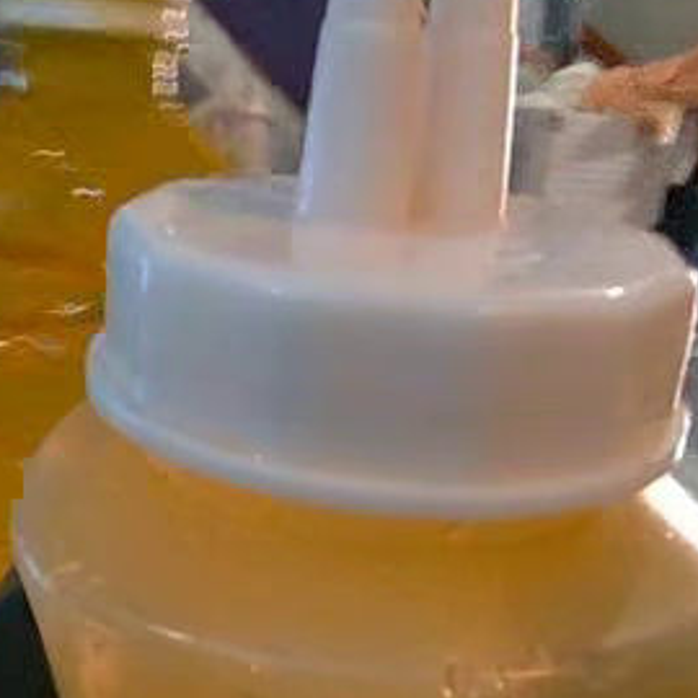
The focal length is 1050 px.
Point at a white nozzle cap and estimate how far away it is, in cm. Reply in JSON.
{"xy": [394, 376], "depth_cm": 5.6}
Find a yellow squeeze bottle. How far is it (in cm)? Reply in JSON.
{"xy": [285, 660], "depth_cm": 5.7}
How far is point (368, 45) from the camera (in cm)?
6.1
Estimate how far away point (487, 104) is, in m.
0.06
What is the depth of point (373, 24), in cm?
6.0
